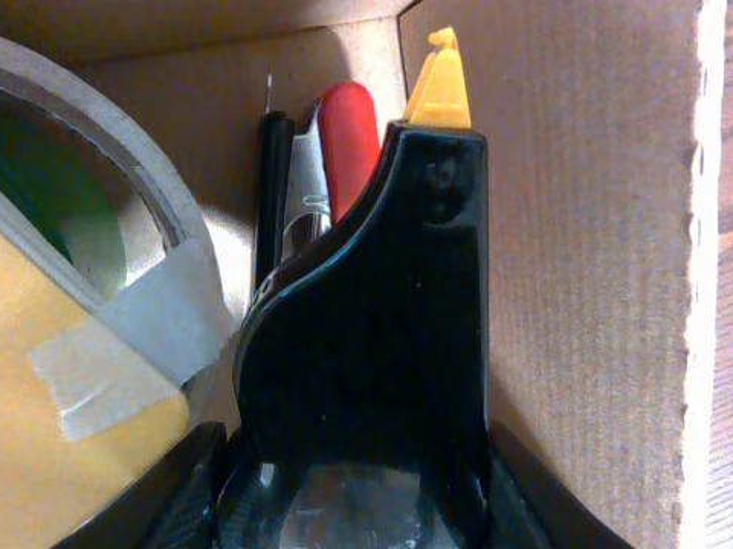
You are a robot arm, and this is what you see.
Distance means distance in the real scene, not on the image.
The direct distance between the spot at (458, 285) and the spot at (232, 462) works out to 0.044 meters.
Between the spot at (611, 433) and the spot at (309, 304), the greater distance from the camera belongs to the spot at (611, 433).
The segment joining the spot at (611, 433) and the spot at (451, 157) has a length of 0.068 meters.
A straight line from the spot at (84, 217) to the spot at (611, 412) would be 0.143 meters long.
